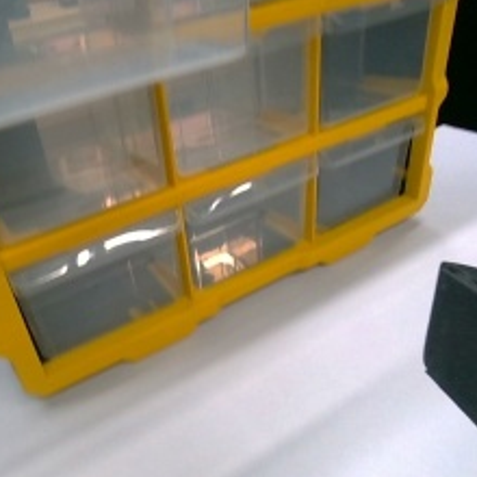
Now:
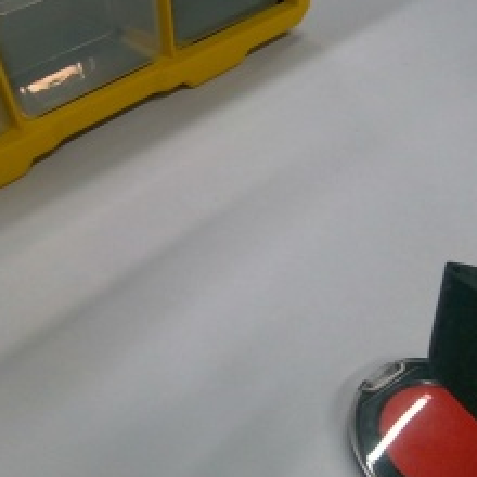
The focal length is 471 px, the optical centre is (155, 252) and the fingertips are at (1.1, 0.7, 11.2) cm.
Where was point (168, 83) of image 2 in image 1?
[308, 262]
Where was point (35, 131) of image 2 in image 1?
[203, 300]
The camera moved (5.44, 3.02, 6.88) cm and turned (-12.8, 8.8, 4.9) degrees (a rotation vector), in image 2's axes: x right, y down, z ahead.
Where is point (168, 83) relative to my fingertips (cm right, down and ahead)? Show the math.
In image 1: (308, 262)
Lens distortion: small
Without the rotation = (308, 262) rotated by (12.8, -8.8, -4.9) degrees = (229, 147)
Disparity in y = 147 − 83 = 64 px
Pixels from centre = 147 − 252 = -105 px
Depth = (focal length × move down − pixels from centre × move ahead) ÷ disparity = (471 × 3.02 − (-105) × 6.88) ÷ 64 = (1422.42 − (-722.4)) ÷ 64 = 2144.82 ÷ 64 = 33.5 cm
Right of the camera = (x − centre x) × depth ÷ focal length = (168 − 155) × 33.5 ÷ 471 = 0.9 cm
Down from the camera = (y − centre y) × depth ÷ focal length = (83 − 252) × 33.5 ÷ 471 = -12.0 cm
Offset = (right, down, depth) − fingertips = (0.9, -12.0, 33.5) − (1.1, 0.7, 11.2) = (-0.2, -12.7, 22.3) cm
Between the fingers? no
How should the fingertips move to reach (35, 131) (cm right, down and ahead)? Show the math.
In image 1: (203, 300)
Lens distortion: small
Without the rotation = (203, 300) rotated by (12.8, -8.8, -4.9) degrees = (130, 193)
Disparity in x = 130 − 35 = 95 px
Pixels from centre = 130 − 155 = -25 px
Depth = (focal length × move right − pixels from centre × move ahead) ÷ disparity = (471 × 5.44 − (-25) × 6.88) ÷ 95 = (2562.24 − (-172)) ÷ 95 = 2734.24 ÷ 95 = 28.8 cm
Right of the camera = (x − centre x) × depth ÷ focal length = (35 − 155) × 28.8 ÷ 471 = -7.3 cm
Down from the camera = (y − centre y) × depth ÷ focal length = (131 − 252) × 28.8 ÷ 471 = -7.4 cm
Offset = (right, down, depth) − fingertips = (-7.3, -7.4, 28.8) − (1.1, 0.7, 11.2) = (-8.4, -8.1, 17.6) cm
Between the fingers? no
